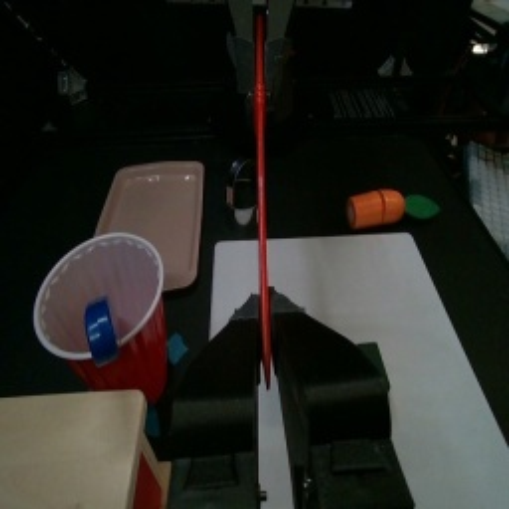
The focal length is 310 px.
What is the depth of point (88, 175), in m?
0.59
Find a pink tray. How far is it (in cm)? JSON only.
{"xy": [160, 205], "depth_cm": 51.8}
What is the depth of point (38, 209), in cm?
53.4
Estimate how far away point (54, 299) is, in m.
0.26
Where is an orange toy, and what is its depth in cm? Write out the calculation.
Position in the image: (372, 209)
Edges: (346, 214), (405, 202)
Span in the image = √((405 - 346)² + (214 - 202)²) = 60 px
Actual span ≈ 8.4 cm
Depth = focal length · actual span / span in the image = 310 · 8.4 / 60 = 43.4 cm
